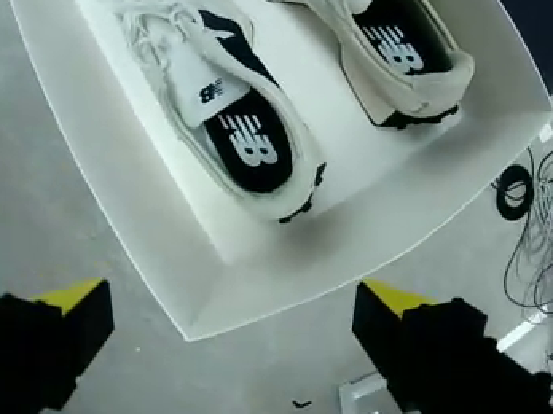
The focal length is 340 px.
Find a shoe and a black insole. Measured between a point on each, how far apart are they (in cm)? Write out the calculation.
Shoe: pixel (187, 32), depth: about 25.1 cm
Black insole: pixel (247, 134), depth: about 27.9 cm
Difference across the image: about 9.4 cm
Depth difference = 27.9 - 25.1 = 2.8 cm
Total distance = sqrt(difference across the image^2 + depth difference^2) = sqrt(9.4^2 + 2.8^2) = 9.8 cm
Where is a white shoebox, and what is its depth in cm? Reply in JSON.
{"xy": [223, 269], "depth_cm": 33.0}
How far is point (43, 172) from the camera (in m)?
1.32
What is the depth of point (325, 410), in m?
1.16
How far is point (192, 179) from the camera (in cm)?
34.1
